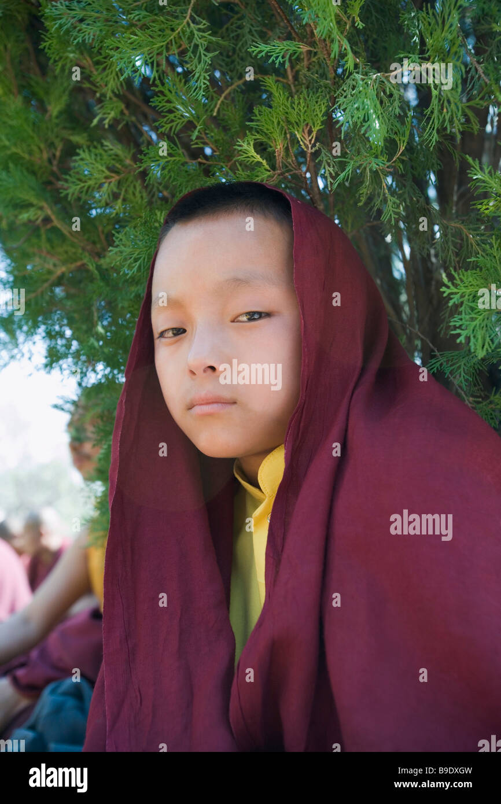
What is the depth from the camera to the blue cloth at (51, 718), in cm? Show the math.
Edges: (10, 737), (85, 737)
Physical size parallel to the image plane ≈ 6.5 cm
Size in pixels = 85 - 10 = 75 px
Focal length ≈ 1140 px
Depth = focal length × physical size / size in pixels = 1140 × 6.5 / 75 = 98.8 cm
